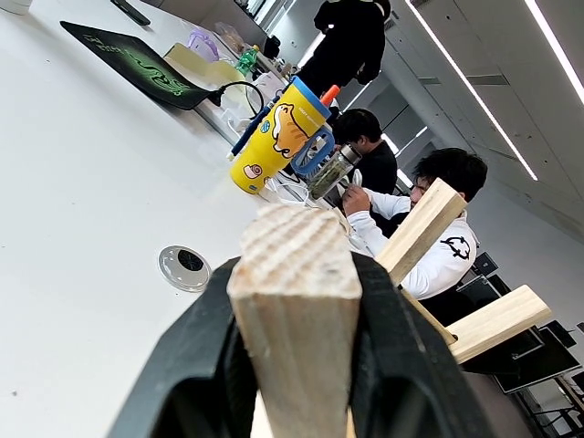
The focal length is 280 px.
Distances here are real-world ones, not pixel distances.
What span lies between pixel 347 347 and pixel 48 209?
273 millimetres

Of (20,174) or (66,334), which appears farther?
(20,174)

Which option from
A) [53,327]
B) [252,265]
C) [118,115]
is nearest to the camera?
[252,265]

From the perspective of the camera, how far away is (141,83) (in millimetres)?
506

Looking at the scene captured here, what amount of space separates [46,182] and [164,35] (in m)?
0.853

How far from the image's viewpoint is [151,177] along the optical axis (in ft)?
1.140

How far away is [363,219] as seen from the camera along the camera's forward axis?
90.7 cm

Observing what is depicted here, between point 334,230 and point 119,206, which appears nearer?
point 334,230

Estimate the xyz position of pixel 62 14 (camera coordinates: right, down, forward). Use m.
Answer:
(-0.409, -0.390, 0.467)

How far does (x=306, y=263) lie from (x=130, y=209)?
0.937 ft

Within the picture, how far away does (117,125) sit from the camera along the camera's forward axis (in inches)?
14.53

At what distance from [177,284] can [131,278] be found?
0.127 ft

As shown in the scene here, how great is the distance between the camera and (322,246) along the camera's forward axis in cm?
6.9

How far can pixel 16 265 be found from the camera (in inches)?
7.16

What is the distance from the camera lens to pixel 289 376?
6.6 centimetres

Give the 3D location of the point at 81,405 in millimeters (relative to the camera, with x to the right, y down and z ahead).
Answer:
(-125, 96, 158)

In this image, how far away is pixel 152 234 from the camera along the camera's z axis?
28.6 cm

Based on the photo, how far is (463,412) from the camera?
46mm

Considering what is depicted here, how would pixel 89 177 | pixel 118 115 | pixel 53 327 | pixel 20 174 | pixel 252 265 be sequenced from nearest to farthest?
pixel 252 265
pixel 53 327
pixel 20 174
pixel 89 177
pixel 118 115

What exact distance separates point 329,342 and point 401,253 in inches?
8.28

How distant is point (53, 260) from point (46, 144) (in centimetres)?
14.1

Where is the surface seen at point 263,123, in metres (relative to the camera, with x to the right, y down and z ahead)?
(-0.061, -0.200, 0.480)

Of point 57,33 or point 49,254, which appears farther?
point 57,33
